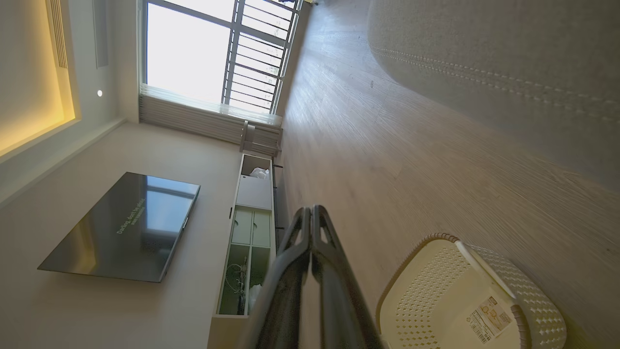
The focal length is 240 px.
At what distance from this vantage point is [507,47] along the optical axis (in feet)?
0.482

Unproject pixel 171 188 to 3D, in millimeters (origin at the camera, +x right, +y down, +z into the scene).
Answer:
(-1278, 148, 2210)

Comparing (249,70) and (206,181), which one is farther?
(249,70)

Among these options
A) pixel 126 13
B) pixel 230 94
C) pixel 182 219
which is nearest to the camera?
pixel 182 219

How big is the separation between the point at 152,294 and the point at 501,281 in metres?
1.826

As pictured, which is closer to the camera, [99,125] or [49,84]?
[49,84]

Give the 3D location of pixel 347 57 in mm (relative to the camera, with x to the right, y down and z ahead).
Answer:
(230, -690, 1428)

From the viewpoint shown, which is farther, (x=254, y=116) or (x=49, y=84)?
(x=254, y=116)

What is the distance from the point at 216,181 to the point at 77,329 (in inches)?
62.79

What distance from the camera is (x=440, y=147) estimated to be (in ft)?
2.102

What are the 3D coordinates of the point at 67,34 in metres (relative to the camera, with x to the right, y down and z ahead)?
(-2.251, -1.288, 2.095)

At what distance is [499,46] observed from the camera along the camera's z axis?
0.152m

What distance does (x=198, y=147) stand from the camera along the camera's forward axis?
305.1 cm

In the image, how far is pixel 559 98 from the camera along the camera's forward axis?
0.406 ft

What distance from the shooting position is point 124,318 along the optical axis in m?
1.333

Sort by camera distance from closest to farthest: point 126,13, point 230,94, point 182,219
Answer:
point 182,219
point 126,13
point 230,94

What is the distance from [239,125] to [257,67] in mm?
837

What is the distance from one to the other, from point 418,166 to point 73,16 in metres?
3.179

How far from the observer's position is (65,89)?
231.8 centimetres

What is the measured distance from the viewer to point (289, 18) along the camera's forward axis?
117.63 inches

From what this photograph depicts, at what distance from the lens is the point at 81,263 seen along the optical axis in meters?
1.431

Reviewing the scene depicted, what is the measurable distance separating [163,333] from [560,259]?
1762mm

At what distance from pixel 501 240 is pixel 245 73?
3424mm
